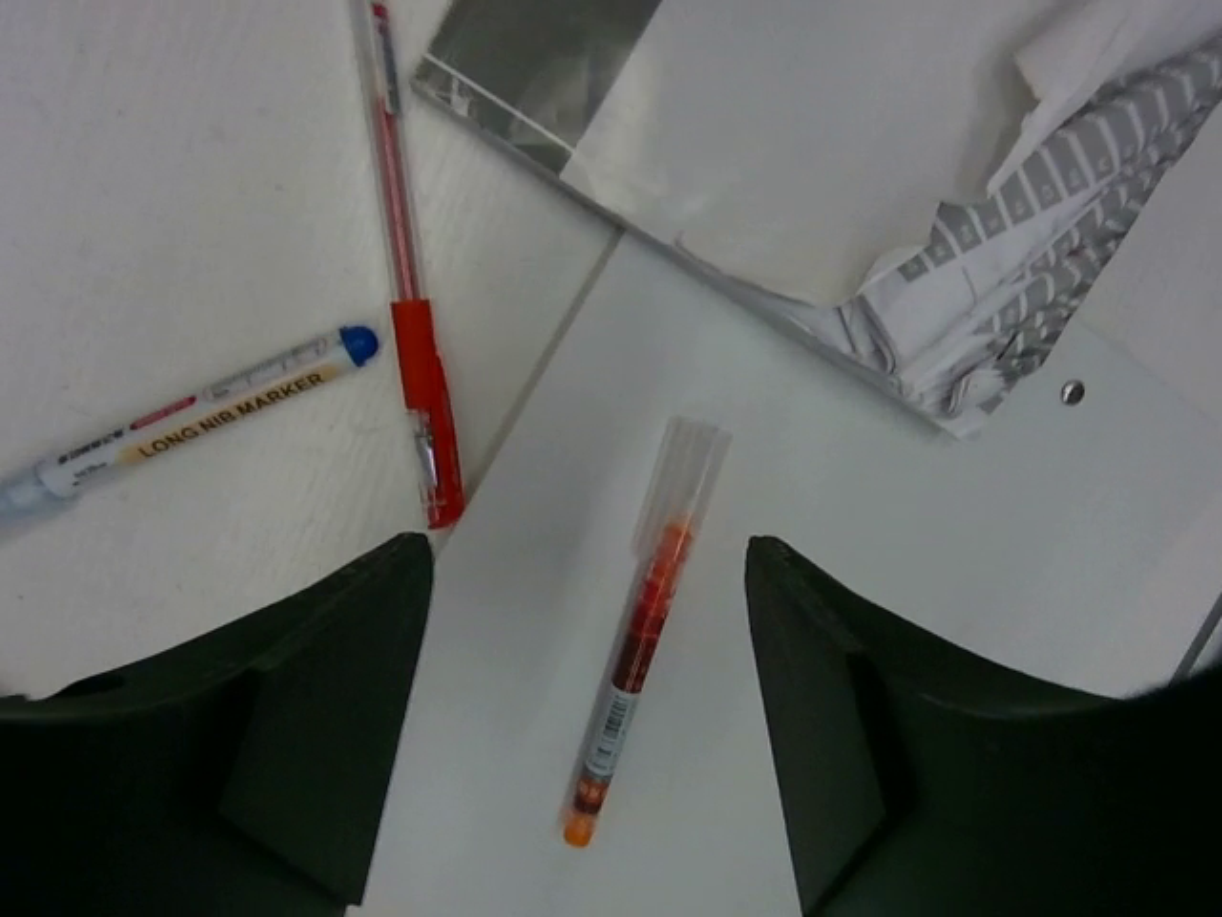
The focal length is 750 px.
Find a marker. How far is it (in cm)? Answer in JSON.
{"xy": [694, 447], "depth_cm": 22.2}
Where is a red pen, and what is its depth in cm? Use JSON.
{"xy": [422, 373], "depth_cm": 20.1}
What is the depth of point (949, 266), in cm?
18.3
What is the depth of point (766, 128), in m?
0.190
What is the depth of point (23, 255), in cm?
18.6
